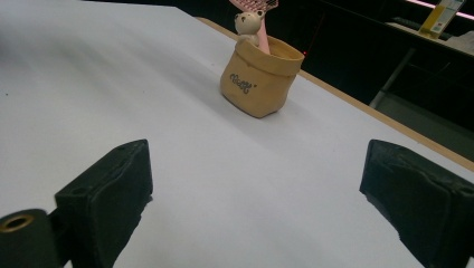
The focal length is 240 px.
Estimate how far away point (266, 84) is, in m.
0.265
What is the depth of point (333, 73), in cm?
172.7
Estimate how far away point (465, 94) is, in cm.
131.5
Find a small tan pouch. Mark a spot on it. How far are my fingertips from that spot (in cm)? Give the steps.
Where the fingertips would meet: at (255, 148), depth ≈ 11.2 cm
Small tan pouch: at (258, 75), depth ≈ 26.2 cm
Ahead = object depth − fingertip depth = 26.2 − 11.2 = 15.0 cm
Right of the fingertips ≈ 1.5 cm
Down from the fingertips ≈ -7.0 cm
Distance = √(ahead² + right² + down²) = √(15.0² + 1.5² + (-7.0)²) = 16.6 cm
